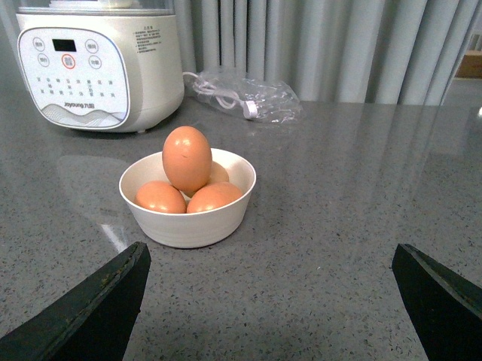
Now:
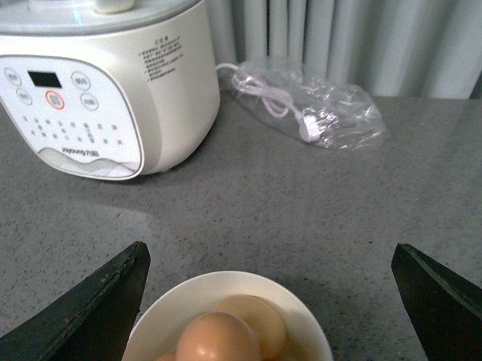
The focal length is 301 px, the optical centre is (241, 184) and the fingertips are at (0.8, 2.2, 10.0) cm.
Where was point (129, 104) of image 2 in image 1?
[124, 64]
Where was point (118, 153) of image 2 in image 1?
[110, 105]
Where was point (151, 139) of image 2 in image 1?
[136, 96]
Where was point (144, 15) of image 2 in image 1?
[138, 10]
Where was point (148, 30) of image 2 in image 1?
[140, 19]
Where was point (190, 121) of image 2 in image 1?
[163, 91]
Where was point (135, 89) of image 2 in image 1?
[129, 55]
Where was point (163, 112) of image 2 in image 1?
[145, 77]
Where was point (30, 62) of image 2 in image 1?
[55, 32]
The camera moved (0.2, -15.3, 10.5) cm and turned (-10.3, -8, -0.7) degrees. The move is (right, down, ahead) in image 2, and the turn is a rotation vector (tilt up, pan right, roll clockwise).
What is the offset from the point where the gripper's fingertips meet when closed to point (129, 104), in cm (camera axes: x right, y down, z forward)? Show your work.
Same point in image 1: (124, 64)
Lens distortion: small
With the camera's turn undone = (124, 64) rotated by (10.3, 8, 0.7) degrees = (164, 2)
Disparity in y = 2 - 104 = -102 px
Pixels from centre = 2 - 184 = -182 px
Depth = (focal length * move down - pixels from centre * move ahead) / disparity = (301 * (-15.3) - (-182) * 10.5) / (-102) = (-4605.3 - (-1911)) / (-102) = -2694.3 / (-102) = 26.4 cm
Right of the camera = (x - centre x) * depth / focal length = (129 - 241) * 26.4 / 301 = -9.8 cm
Down from the camera = (y - centre y) * depth / focal length = (104 - 184) * 26.4 / 301 = -7.0 cm
From the fingertips = (right, down, depth) - fingertips = (-9.8, -7.0, 26.4) - (0.8, 2.2, 10.0) = (-10.6, -9.2, 16.4) cm
If I closed now, would that point be between the fingertips? no
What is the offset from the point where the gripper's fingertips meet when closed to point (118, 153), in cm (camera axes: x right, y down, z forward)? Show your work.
Same point in image 1: (110, 105)
Lens distortion: small
With the camera's turn undone = (110, 105) rotated by (10.3, 8, 0.7) degrees = (152, 48)
Disparity in y = 48 - 153 = -105 px
Pixels from centre = 48 - 184 = -136 px
Depth = (focal length * move down - pixels from centre * move ahead) / disparity = (301 * (-15.3) - (-136) * 10.5) / (-105) = (-4605.3 - (-1428)) / (-105) = -3177.3 / (-105) = 30.3 cm
Right of the camera = (x - centre x) * depth / focal length = (118 - 241) * 30.3 / 301 = -12.4 cm
Down from the camera = (y - centre y) * depth / focal length = (153 - 184) * 30.3 / 301 = -3.1 cm
From the fingertips = (right, down, depth) - fingertips = (-12.4, -3.1, 30.3) - (0.8, 2.2, 10.0) = (-13.2, -5.3, 20.3) cm
If I closed now, would that point be between the fingertips? no
